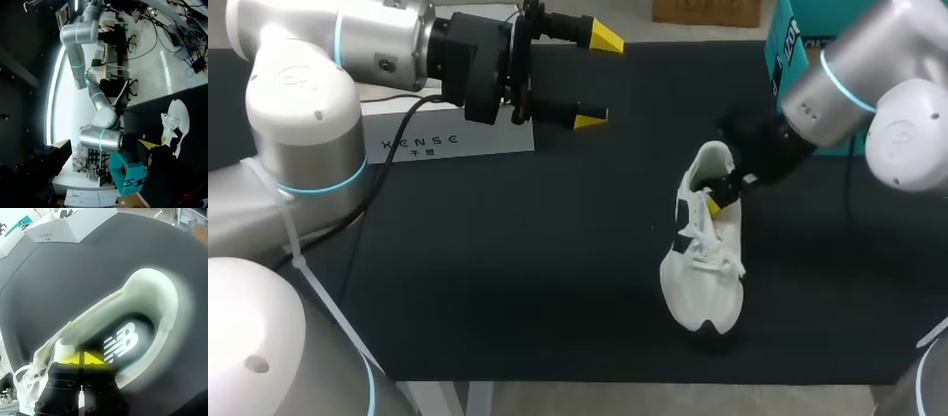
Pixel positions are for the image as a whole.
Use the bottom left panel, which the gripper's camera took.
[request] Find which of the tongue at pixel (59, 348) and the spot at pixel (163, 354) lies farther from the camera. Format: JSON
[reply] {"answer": "spot at pixel (163, 354)"}
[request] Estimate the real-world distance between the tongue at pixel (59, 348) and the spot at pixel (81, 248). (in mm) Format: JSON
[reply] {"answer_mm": 286}
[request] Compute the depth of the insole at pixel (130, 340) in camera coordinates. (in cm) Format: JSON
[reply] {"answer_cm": 12.6}
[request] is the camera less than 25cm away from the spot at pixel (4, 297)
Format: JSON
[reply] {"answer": false}
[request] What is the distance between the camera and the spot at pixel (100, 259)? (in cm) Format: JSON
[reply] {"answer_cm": 23.5}
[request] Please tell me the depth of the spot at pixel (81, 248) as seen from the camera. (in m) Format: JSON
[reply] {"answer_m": 0.272}
